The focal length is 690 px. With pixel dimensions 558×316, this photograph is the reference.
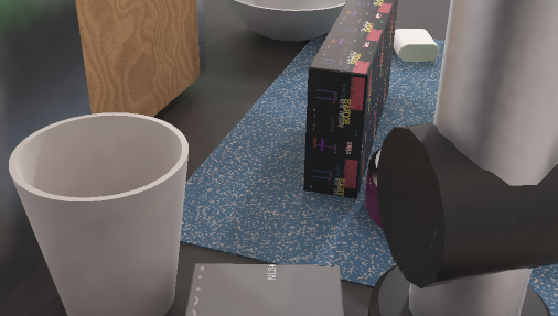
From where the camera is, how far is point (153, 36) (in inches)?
19.57

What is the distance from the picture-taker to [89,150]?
0.358m

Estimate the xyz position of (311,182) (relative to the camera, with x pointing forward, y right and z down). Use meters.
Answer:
(0.449, 0.021, 0.016)

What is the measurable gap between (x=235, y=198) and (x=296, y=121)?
115mm

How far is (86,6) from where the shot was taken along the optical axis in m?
0.415

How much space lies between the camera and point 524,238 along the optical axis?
0.252 metres

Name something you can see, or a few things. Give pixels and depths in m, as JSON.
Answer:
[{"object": "cup", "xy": [110, 235], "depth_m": 0.302}]

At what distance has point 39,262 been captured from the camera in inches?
15.34

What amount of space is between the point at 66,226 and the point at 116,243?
2.2 centimetres

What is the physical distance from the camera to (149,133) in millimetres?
354

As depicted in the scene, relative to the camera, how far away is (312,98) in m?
0.418

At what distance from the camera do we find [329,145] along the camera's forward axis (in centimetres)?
43.2

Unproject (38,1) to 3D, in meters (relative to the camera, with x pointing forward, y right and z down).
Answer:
(0.346, -0.119, -0.077)
